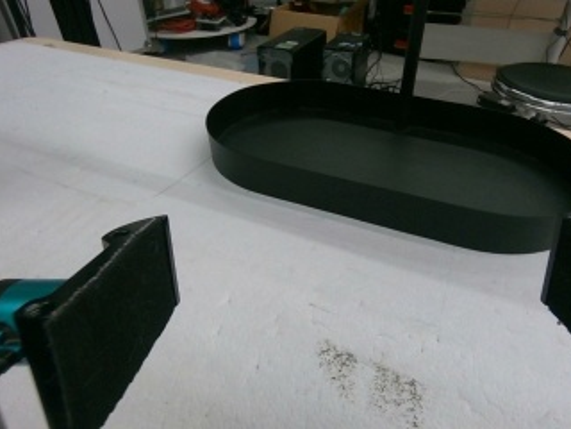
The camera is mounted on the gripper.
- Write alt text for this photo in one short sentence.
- An oval black tray sits on a white surface in front of an open robot gripper, with a cluttered room behind.
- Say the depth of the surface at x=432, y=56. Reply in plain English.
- 165.6 cm, roughly.
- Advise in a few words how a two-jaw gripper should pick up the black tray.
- Pinch its raised rim, then lift slowly.
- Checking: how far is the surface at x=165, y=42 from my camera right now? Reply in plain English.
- Roughly 263.6 cm from the viewpoint.
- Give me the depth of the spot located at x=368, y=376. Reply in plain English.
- Estimated at 17.0 cm.
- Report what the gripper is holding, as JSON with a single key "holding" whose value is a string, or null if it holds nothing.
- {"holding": null}
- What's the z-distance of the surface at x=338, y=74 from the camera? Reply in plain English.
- Approximately 177.6 cm.
